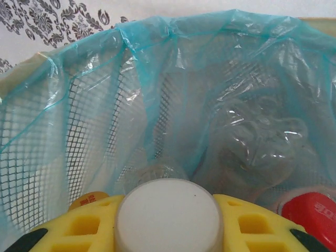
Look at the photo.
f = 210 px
the red cap seen at [310, 212] observed depth: 4.1 in
point [246, 127] observed depth: 5.8 in
point [267, 190] observed depth: 6.4 in
point [299, 234] observed depth: 2.4 in
point [293, 12] observed depth: 5.8 in
point [271, 37] observed depth: 4.5 in
point [196, 41] distance to camera: 4.4 in
